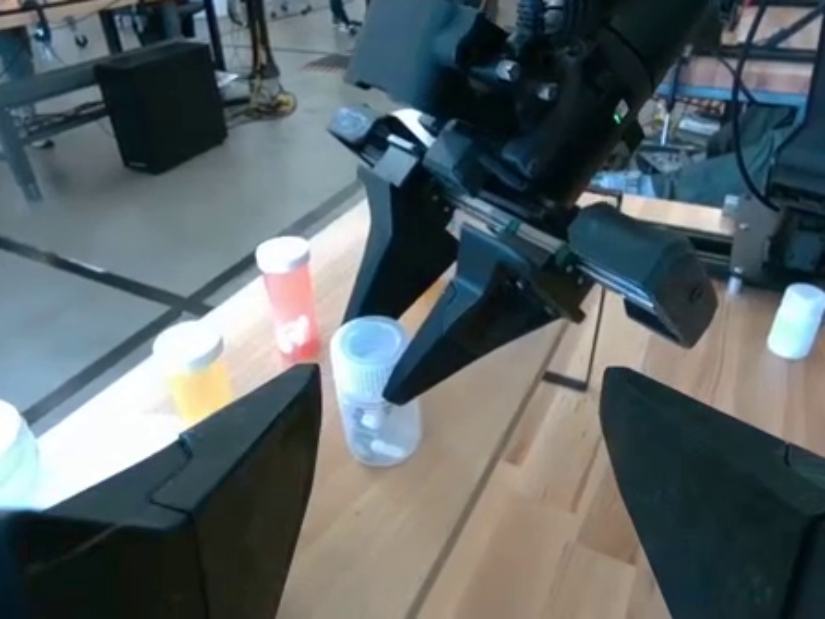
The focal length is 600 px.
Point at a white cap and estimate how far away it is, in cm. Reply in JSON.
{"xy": [368, 344], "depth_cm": 24.0}
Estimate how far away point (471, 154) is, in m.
0.241
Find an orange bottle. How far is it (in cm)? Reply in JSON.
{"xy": [281, 252], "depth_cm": 30.4}
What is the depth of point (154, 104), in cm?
316.2
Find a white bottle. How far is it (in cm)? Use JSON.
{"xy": [381, 425], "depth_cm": 24.6}
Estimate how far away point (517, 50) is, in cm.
21.4
